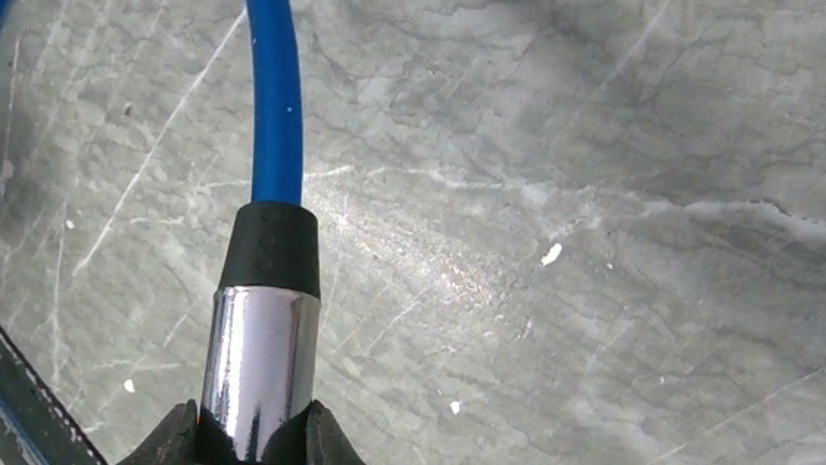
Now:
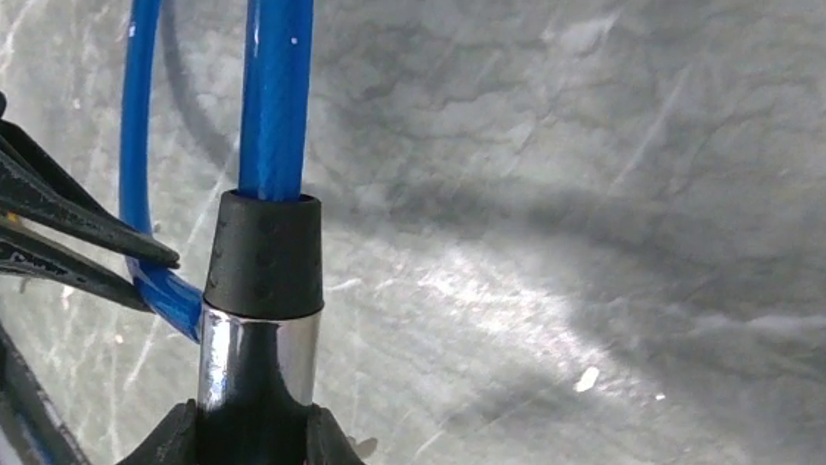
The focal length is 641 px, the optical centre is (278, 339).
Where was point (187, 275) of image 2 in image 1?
[161, 160]
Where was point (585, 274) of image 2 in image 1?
[561, 166]
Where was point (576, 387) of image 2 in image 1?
[542, 261]
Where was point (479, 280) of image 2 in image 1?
[468, 169]
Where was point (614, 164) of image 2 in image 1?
[599, 74]
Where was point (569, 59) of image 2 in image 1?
out of view
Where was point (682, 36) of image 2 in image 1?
out of view
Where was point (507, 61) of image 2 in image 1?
out of view
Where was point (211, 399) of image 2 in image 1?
moved
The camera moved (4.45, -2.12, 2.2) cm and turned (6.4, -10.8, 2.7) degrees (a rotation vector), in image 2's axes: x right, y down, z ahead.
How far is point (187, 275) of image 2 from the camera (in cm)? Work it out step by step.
Match in image 1: (161, 160)
Lens distortion: small
With the camera's turn undone = (161, 160) rotated by (-6.4, 10.8, -2.7) degrees = (278, 240)
Parallax in x = 278 − 187 = 91 px
Pixels from centre = 278 − 278 = 0 px
Depth = (focal length × move right − pixels from centre × move ahead) / parallax = (641 × 4.45 − 0 × 2.2) / 91 = (2852.45 − 0) / 91 = 2852.45 / 91 = 31.3 cm
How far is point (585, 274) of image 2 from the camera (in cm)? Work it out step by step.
Match in image 1: (561, 166)
Lens distortion: small
With the camera's turn undone = (561, 166) rotated by (-6.4, 10.8, -2.7) degrees = (702, 210)
Parallax in x = 702 − 585 = 117 px
Pixels from centre = 702 − 278 = 424 px
Depth = (focal length × move right − pixels from centre × move ahead) / parallax = (641 × 4.45 − 424 × 2.2) / 117 = (2852.45 − 932.8) / 117 = 1919.65 / 117 = 16.4 cm
